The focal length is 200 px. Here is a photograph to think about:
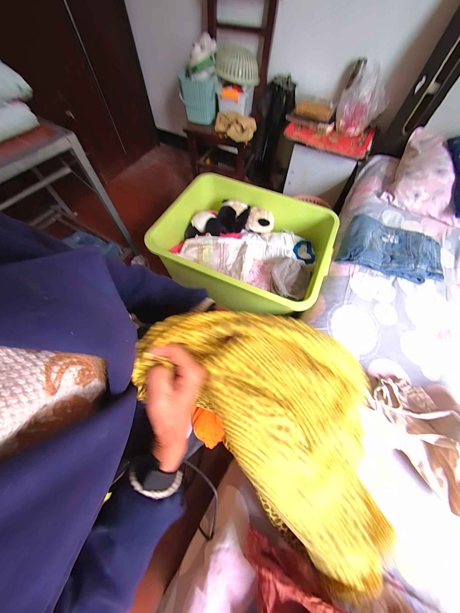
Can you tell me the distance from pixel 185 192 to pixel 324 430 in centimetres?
90.1

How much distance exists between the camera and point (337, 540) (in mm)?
251

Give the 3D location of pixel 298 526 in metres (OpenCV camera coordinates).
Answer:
(0.085, 0.277, 0.251)

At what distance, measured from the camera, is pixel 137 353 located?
0.24 metres

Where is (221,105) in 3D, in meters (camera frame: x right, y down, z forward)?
(-0.041, -0.965, 0.960)

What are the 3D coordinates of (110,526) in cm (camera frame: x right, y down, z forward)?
(-13.2, 24.4, 22.1)

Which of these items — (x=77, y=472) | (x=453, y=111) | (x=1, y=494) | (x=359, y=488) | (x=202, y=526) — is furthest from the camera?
(x=453, y=111)

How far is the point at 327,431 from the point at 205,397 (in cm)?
20.6

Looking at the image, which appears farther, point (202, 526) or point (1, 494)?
point (202, 526)

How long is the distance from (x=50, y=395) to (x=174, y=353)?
0.370 ft

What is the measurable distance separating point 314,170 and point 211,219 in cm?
61.4

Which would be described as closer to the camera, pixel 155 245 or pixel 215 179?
pixel 155 245

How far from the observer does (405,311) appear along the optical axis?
2.006ft

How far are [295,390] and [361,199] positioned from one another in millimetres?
901

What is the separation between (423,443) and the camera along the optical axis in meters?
0.43

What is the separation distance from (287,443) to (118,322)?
0.25 m

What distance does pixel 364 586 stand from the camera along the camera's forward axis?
10.60 inches

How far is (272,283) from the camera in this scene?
74.4 centimetres

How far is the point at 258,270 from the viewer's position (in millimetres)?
817

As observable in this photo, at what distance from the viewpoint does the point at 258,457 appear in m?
0.25

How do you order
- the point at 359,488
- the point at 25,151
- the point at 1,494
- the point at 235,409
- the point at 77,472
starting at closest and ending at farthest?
the point at 1,494, the point at 77,472, the point at 235,409, the point at 359,488, the point at 25,151

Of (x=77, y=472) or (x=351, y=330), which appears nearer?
(x=77, y=472)

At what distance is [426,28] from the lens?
2.393 feet
